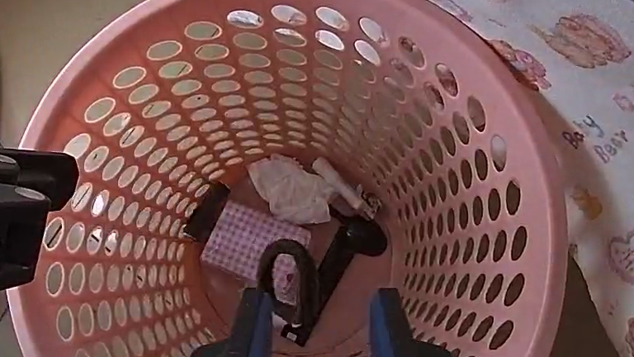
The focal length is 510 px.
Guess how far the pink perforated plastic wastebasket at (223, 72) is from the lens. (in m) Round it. Maybe 0.28 meters.
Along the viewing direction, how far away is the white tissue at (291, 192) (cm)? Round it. 40 centimeters from the camera.
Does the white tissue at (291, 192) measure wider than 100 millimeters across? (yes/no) No.
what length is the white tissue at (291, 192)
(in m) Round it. Maybe 0.08 meters.
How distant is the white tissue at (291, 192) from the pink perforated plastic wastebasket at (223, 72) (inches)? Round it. That's roughly 6 inches.
